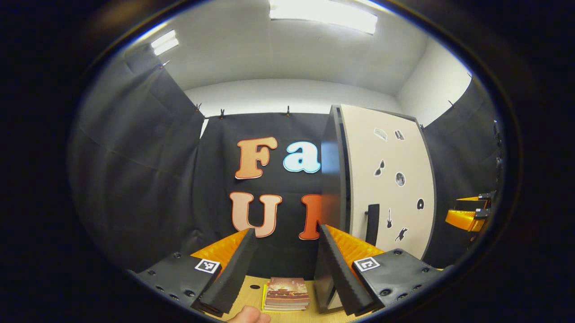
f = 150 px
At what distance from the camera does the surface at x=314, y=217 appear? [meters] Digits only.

0.69

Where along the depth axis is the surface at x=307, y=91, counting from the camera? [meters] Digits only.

1.83

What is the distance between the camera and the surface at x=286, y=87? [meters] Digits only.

1.85

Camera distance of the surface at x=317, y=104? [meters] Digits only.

1.76

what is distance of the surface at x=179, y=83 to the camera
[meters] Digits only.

1.71

